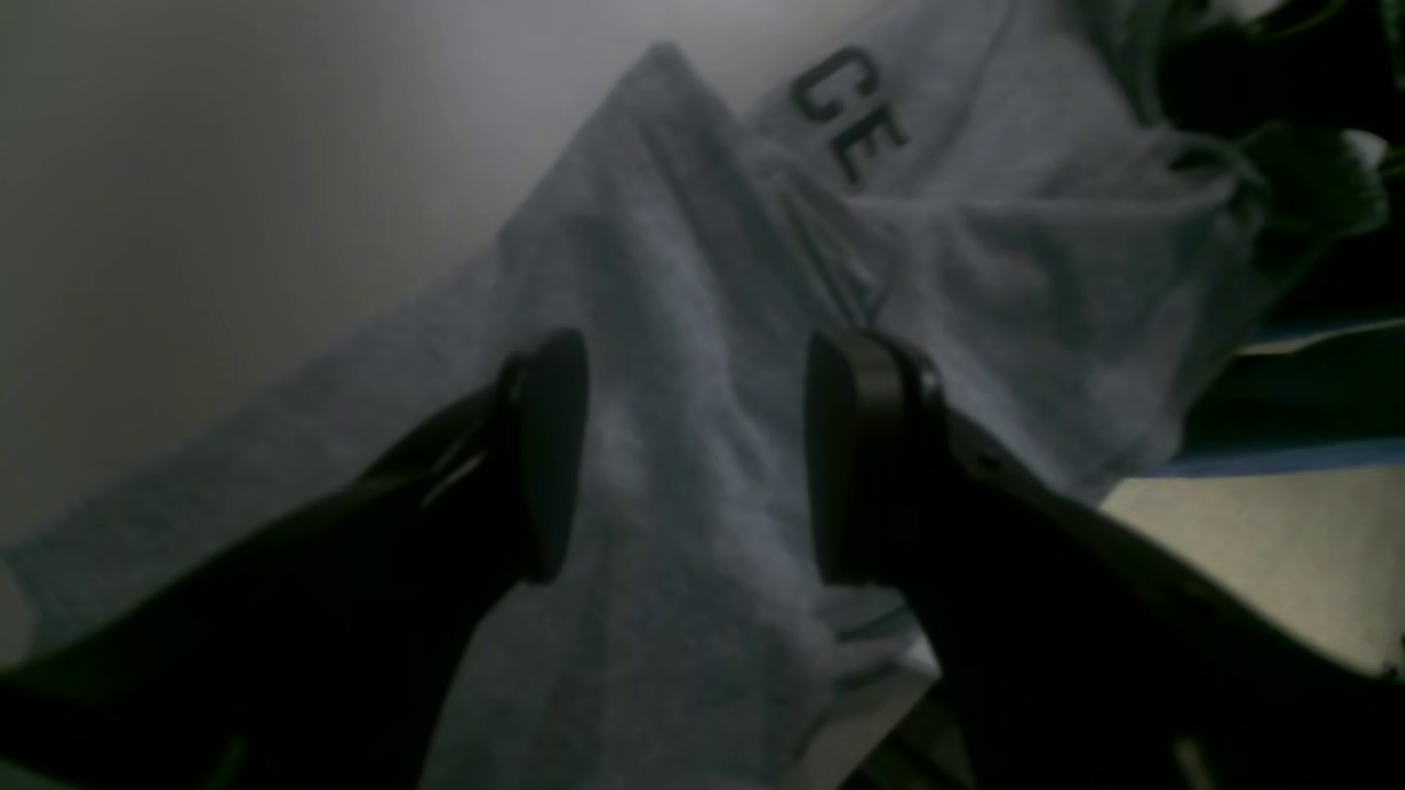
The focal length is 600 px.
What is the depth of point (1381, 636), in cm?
113.1
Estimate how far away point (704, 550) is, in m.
0.18
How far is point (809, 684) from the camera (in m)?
0.19
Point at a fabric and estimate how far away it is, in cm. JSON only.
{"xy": [973, 151], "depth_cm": 22.8}
